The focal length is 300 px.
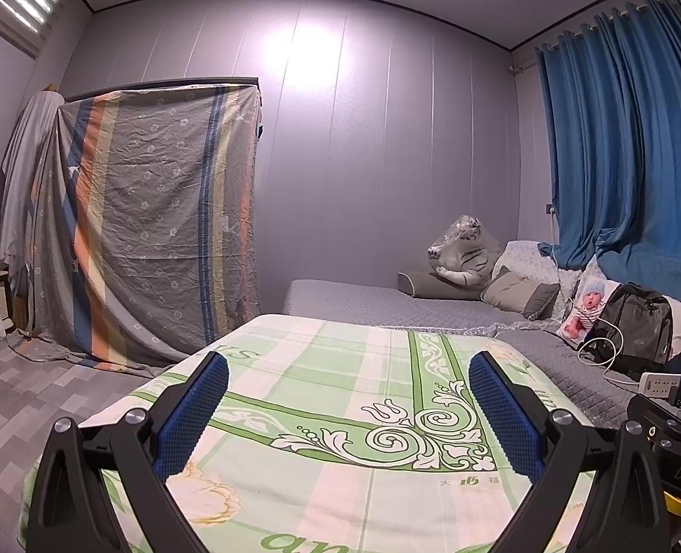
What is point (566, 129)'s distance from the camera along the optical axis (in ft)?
5.17

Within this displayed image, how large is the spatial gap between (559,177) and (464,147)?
846mm

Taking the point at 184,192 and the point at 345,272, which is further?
the point at 345,272

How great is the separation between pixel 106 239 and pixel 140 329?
0.55 m

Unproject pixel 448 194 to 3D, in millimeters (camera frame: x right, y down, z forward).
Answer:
(863, -656, 2215)

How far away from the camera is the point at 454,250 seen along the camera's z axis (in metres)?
2.02

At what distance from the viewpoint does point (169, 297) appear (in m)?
1.43

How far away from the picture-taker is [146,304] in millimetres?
1399

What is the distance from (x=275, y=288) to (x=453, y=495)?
196.5 centimetres

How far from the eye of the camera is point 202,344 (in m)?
1.49

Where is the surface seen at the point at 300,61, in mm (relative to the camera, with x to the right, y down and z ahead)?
(-326, -1644, 1848)

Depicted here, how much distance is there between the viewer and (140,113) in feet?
4.05

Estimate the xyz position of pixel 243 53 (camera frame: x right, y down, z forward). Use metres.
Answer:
(-0.775, -1.717, 1.753)

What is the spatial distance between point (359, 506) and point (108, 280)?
175.5 centimetres

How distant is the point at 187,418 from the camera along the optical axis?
75 millimetres

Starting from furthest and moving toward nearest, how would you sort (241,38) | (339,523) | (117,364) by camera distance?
1. (241,38)
2. (117,364)
3. (339,523)

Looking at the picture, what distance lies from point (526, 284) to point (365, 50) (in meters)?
2.16

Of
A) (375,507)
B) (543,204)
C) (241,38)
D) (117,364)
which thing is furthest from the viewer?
(543,204)

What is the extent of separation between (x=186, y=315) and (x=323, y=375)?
1244 mm

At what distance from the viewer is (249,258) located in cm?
159.0

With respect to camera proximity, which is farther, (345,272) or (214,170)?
(345,272)

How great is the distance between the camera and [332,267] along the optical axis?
2.15 metres

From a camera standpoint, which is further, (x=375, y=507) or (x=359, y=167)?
(x=359, y=167)
